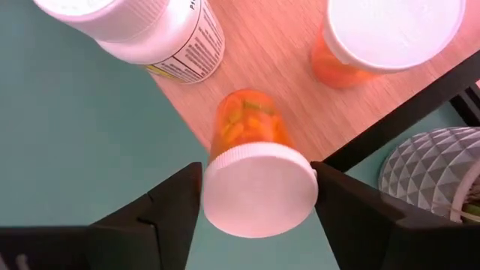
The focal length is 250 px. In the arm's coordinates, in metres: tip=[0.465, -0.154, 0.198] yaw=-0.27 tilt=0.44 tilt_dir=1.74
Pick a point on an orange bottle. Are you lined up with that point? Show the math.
Orange bottle: pixel (251, 131)
Going straight down, the gripper lands at: (262, 176)
Gap right in the image ≈ -0.004 m
Gap up in the image ≈ 0.020 m
Image right, in the arm's axes = (cos(yaw), sin(yaw)) = (cos(-0.27), sin(-0.27)) = (0.964, -0.267)
Image up, in the arm's axes = (-sin(yaw), cos(yaw)) = (0.267, 0.964)
Move = gap right * image right + gap up * image up = -0.004 * (0.964, -0.267) + 0.020 * (0.267, 0.964) = (0.001, 0.020) m
Target = tip + move = (0.465, -0.154) + (0.001, 0.020) = (0.466, -0.134) m
Length of the move = sqrt(0.001^2 + 0.020^2) = 0.02002 m
Lined up (within 0.02 m)? 0.02002 >= 0.02, so no
